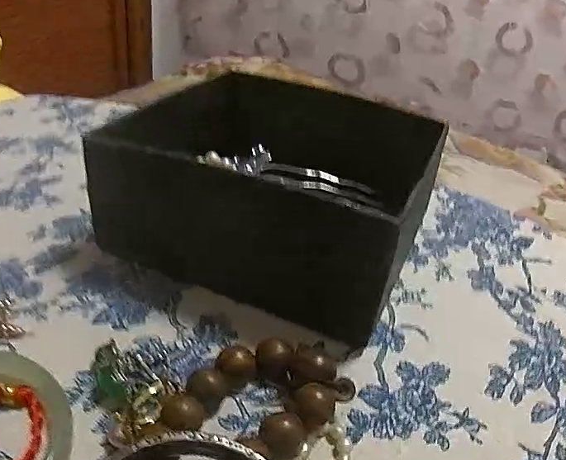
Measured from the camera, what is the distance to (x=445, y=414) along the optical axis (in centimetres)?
16.5

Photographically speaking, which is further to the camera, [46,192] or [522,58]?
[522,58]

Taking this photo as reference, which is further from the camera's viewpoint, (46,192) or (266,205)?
(46,192)

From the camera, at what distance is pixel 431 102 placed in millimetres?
2005

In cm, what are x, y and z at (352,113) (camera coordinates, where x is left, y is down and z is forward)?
(-3.9, -6.4, 27.2)

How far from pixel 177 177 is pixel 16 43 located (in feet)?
3.32

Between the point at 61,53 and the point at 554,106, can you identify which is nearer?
the point at 61,53

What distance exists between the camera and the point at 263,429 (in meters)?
0.14

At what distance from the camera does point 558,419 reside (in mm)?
170

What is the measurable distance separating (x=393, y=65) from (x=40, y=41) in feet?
4.59

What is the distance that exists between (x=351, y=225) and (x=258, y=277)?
0.05 metres

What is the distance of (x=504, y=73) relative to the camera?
1.83 m

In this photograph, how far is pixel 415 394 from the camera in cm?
17.2

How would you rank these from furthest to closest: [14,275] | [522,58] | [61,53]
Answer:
1. [522,58]
2. [61,53]
3. [14,275]

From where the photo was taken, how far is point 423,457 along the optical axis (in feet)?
0.49

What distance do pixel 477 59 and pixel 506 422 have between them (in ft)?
6.49

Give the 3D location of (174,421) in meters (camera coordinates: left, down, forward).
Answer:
(0.031, 0.055, 0.137)

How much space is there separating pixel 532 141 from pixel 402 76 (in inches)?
22.75

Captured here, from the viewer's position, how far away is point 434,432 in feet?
0.52

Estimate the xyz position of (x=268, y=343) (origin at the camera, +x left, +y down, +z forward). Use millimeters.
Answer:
(5, 38, 167)

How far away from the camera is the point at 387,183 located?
27.5 centimetres

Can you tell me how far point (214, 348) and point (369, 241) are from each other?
0.07 meters

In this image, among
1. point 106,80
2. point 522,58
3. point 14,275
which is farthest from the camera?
point 522,58
